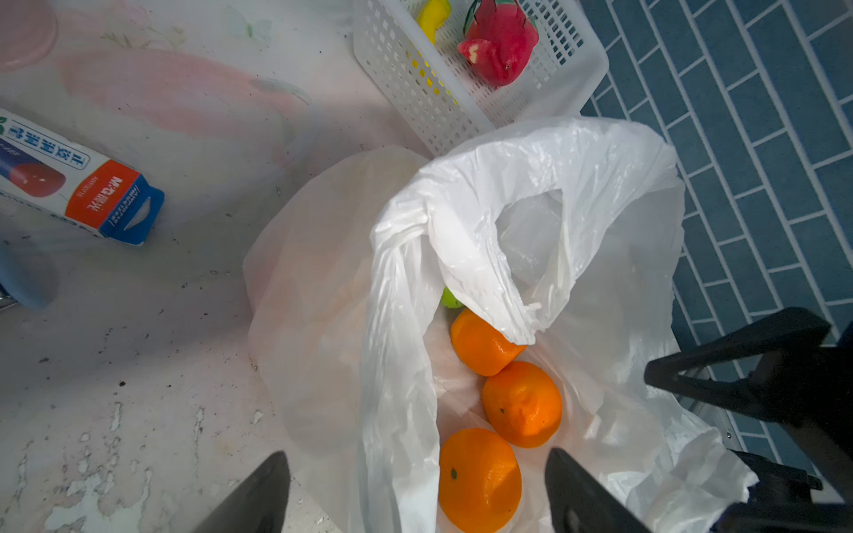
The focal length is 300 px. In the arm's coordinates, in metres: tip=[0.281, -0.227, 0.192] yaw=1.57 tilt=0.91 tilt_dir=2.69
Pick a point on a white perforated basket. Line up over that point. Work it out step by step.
White perforated basket: pixel (451, 108)
Where the gripper would land: (308, 416)
Offset right in the image: about 0.093 m
Offset up in the image: about 0.270 m
Image right, in the arm's axes = (cos(yaw), sin(yaw)) = (cos(1.57), sin(1.57)) = (0.001, 1.000)
Image up, in the arm's axes = (-sin(yaw), cos(yaw)) = (-1.000, 0.001)
Move = offset right * image right + offset up * image up = 0.093 * (0.001, 1.000) + 0.270 * (-1.000, 0.001) = (-0.270, 0.093) m
Target = tip + move = (0.281, -0.227) + (-0.270, 0.093) = (0.011, -0.134) m
Distance to move = sqrt((-0.270)^2 + 0.093^2) = 0.286 m
Lined up before moving (within 0.02 m)? 0.286 >= 0.02, so no
